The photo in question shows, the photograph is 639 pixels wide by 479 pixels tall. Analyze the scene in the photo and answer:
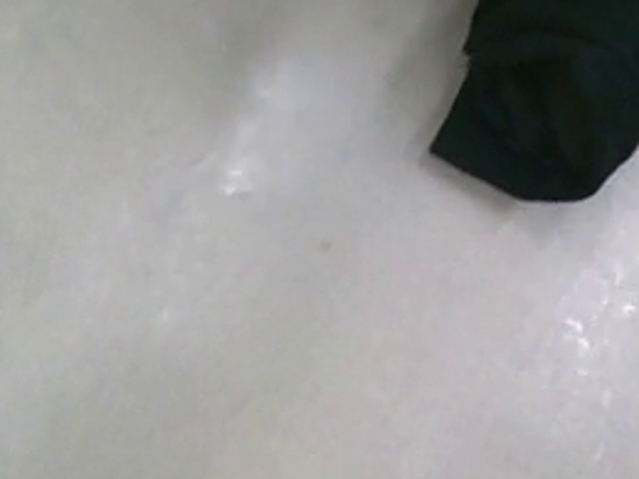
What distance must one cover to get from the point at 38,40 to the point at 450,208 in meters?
0.11

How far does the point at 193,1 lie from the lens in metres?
0.29

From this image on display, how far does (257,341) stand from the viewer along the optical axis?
0.28 meters

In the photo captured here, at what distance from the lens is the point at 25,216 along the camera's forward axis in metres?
0.28

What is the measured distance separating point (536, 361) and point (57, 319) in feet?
0.41

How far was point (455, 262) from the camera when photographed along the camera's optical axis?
0.29m

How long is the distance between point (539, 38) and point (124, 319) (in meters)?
0.12

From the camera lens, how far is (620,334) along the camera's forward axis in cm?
29.6

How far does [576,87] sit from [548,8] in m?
0.02

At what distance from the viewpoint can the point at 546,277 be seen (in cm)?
29.5

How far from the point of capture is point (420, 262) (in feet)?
0.95

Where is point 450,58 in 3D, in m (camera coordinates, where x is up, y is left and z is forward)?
(0.050, -0.037, 0.298)

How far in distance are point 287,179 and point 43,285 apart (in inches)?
2.55

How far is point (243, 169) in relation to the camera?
28.7cm

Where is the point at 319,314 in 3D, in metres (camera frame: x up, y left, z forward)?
(-0.020, -0.001, 0.285)

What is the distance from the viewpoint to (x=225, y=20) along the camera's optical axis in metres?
0.29

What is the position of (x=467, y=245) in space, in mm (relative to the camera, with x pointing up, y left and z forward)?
(-2, -41, 293)

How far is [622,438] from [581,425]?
14mm
